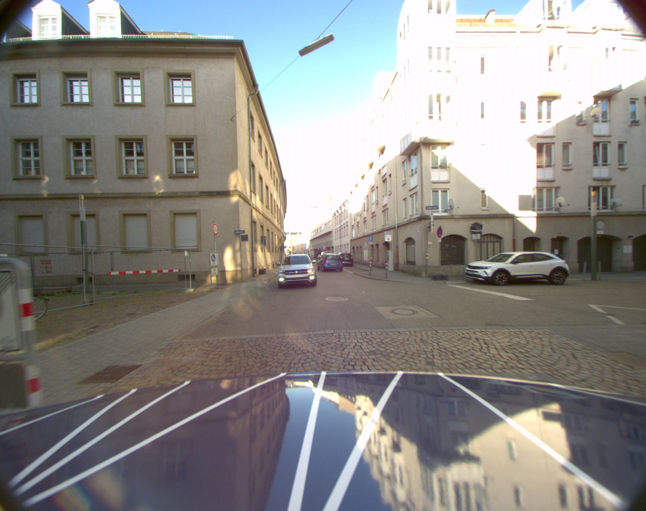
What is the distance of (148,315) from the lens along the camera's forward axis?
6.69 m

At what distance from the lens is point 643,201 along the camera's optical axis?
1398 cm

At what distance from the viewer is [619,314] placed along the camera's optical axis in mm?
5879

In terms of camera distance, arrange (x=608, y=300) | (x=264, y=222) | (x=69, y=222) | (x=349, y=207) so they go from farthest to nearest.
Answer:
(x=349, y=207)
(x=264, y=222)
(x=69, y=222)
(x=608, y=300)

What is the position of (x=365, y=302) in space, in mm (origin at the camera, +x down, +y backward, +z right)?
(1457, -7507, 1366)

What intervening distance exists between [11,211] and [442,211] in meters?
24.4

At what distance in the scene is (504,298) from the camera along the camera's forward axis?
8.04m

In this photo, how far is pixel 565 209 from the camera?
538 inches

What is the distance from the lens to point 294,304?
7.61 metres

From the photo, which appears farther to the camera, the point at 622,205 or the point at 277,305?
the point at 622,205

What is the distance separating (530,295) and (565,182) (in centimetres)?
1030

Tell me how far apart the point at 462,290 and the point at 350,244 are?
2593 centimetres

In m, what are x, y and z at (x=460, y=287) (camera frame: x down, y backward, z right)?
(1.43, -10.94, 6.56)

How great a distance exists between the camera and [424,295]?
8.64m

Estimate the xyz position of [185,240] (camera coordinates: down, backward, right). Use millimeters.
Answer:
(-1043, -13402, -8204)

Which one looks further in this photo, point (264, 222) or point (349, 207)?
point (349, 207)

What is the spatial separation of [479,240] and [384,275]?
5.91m

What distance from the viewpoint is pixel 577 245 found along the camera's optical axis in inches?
541

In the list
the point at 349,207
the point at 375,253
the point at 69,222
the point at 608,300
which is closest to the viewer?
the point at 608,300

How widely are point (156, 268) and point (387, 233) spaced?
605 inches

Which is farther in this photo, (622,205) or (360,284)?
(622,205)

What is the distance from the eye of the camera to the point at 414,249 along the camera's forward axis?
1484cm

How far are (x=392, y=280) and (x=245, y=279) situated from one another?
348 inches
